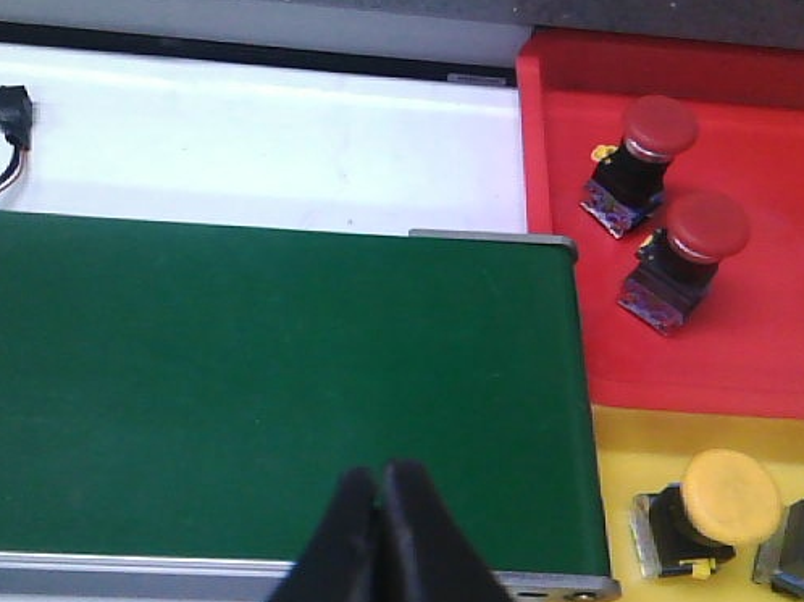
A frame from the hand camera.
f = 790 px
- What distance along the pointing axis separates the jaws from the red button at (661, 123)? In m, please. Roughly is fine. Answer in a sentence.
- Along where the gripper points, the separation between its tips and the red button at (661, 123) is 0.31 m.
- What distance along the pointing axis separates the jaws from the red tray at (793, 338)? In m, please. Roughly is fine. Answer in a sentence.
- Along where the gripper points, the separation between its tips and the red tray at (793, 338) is 0.30 m.
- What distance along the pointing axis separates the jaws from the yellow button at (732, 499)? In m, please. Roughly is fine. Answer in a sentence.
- Along where the gripper points, the separation between its tips and the yellow button at (732, 499) is 0.16 m.
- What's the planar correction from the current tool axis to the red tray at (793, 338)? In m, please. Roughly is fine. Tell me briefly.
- Shift 0.21 m right and 0.09 m down.
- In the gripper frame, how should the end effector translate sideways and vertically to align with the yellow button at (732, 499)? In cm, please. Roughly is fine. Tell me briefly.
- Move 13 cm right and 10 cm down.
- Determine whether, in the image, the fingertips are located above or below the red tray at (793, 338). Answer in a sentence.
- In the image, the fingertips are below the red tray at (793, 338).
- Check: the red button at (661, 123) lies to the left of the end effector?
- No
